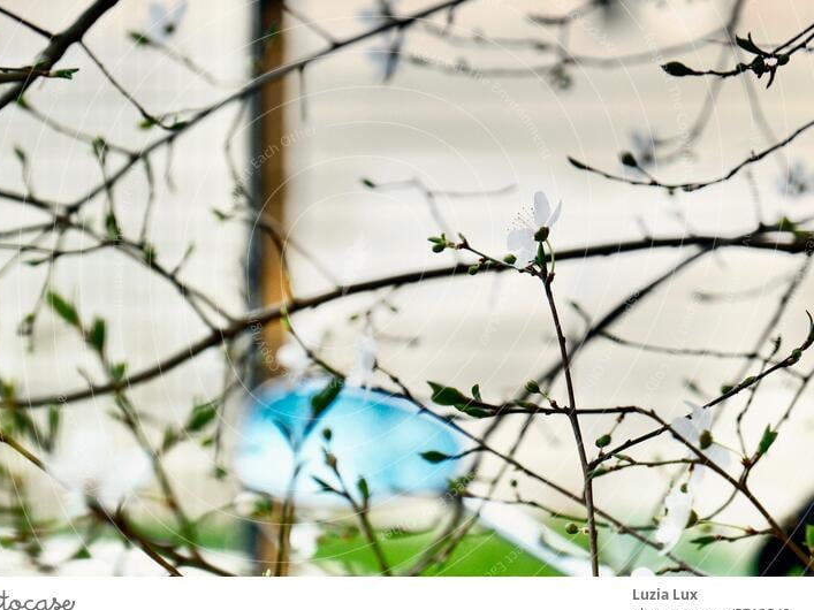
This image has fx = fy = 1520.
| the white blossom near (97, 470) aperture needed | 24mm |
| estimated depth of the white blossom near (97, 470) | 359mm |
